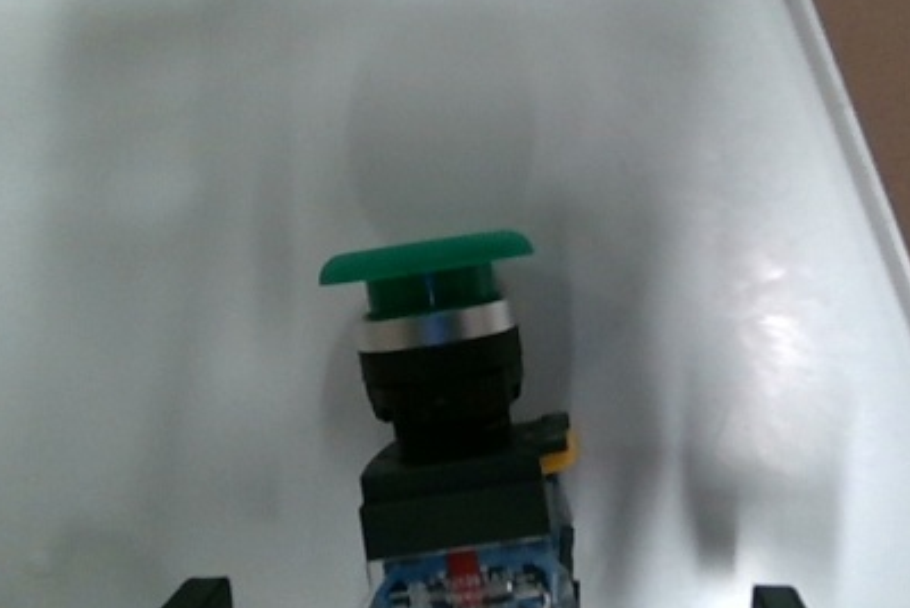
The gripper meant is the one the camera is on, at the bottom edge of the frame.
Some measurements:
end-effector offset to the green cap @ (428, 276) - Left 0.011 m, up 0.063 m, back 0.007 m.
